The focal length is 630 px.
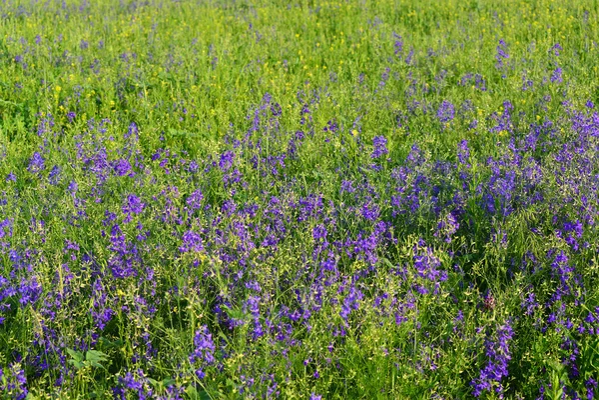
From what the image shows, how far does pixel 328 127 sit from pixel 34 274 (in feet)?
8.73

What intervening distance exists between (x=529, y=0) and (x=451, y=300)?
300 inches

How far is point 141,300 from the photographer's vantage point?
2.52m

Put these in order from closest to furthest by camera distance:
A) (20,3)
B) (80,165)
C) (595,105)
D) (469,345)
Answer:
(469,345) < (80,165) < (595,105) < (20,3)

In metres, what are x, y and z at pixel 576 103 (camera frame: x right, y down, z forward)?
(2.17, -0.76, 4.95)

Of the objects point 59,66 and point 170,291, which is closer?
point 170,291

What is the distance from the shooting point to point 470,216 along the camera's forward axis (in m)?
3.42

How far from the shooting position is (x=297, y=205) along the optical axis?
11.6 ft

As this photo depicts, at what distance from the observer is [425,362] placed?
2.48m

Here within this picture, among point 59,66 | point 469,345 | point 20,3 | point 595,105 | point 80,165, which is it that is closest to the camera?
point 469,345

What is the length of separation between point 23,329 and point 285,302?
1.11m

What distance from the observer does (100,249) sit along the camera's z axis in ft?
9.95

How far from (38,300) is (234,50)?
4983 mm

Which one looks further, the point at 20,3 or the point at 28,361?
the point at 20,3

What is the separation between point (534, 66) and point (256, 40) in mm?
3241

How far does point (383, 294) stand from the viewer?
9.17ft

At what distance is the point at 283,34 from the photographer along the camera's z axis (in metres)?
7.84

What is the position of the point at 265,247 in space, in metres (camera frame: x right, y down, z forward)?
(-0.17, 0.24, 3.17)

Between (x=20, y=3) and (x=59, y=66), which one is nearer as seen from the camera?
(x=59, y=66)

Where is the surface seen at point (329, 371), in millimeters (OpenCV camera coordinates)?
(121, 680, 2504)

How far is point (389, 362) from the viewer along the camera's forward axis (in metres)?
2.50

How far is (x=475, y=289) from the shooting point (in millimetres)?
3070

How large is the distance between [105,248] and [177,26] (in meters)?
5.94
